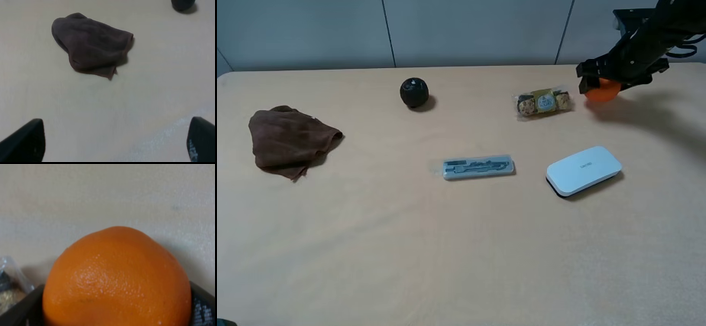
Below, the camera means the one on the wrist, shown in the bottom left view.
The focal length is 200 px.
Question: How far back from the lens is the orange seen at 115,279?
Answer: 8.0 centimetres

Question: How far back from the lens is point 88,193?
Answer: 16.7 centimetres

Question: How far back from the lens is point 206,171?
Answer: 17.0 centimetres

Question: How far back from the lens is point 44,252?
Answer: 16.3 centimetres

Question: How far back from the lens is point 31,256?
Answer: 16.3 centimetres

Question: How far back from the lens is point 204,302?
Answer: 8.8 centimetres

